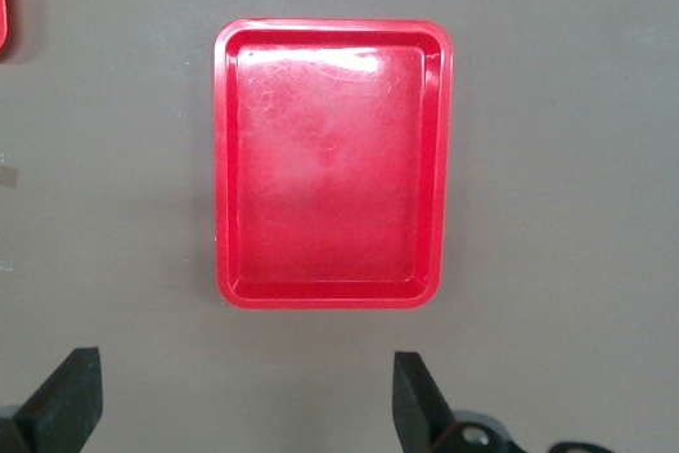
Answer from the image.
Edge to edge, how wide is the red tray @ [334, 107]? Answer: Best guess: 26.2 centimetres.
